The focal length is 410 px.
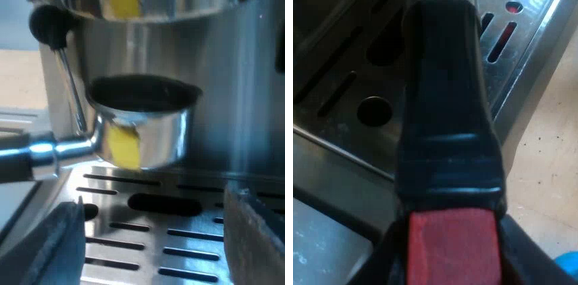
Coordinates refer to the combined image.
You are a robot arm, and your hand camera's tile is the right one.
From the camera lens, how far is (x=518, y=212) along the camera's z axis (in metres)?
0.26

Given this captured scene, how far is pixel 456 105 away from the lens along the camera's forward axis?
0.350 feet

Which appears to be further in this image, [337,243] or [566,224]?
[566,224]

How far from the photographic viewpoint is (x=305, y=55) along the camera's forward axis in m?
0.24

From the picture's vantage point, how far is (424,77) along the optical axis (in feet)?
0.38

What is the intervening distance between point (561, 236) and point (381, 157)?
12.2cm

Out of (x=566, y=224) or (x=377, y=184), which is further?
(x=566, y=224)

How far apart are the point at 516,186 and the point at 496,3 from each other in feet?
0.39

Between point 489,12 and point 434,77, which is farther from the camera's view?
point 489,12

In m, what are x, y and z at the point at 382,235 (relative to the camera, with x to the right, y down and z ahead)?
(-0.014, 0.024, 0.104)

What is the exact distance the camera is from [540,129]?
288 millimetres

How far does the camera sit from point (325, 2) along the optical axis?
0.25 m

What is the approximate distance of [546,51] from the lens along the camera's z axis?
0.842 ft

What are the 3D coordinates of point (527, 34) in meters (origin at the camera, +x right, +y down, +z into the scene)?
(0.057, -0.067, 0.258)

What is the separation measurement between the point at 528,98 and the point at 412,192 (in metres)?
0.16

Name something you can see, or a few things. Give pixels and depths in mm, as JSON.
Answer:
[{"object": "handle", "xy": [443, 112], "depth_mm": 106}]

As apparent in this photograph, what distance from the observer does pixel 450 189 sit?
0.09 metres
